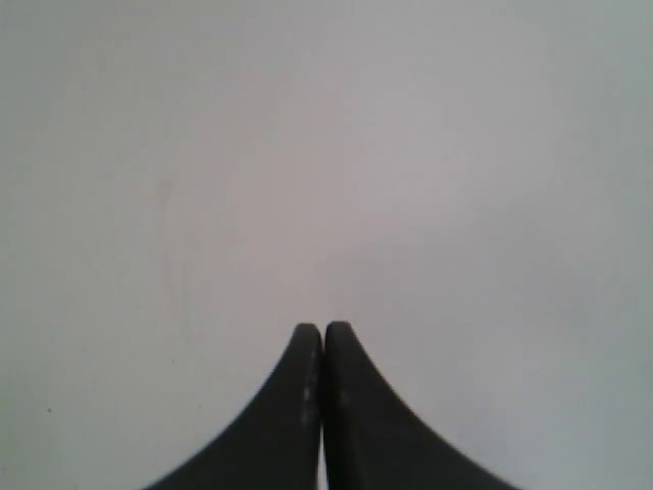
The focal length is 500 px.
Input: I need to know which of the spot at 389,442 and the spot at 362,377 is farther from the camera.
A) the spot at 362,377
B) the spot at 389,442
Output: A
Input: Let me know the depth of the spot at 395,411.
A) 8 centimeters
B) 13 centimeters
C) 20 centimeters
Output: A
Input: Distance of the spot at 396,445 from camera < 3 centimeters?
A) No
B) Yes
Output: A
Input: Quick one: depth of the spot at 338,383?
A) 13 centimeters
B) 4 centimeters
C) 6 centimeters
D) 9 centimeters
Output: D
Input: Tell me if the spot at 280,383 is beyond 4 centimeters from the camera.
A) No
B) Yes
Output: B
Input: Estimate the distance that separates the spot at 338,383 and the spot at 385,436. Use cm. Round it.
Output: 2 centimeters
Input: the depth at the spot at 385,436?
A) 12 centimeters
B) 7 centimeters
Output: B
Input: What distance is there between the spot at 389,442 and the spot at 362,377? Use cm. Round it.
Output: 2 centimeters
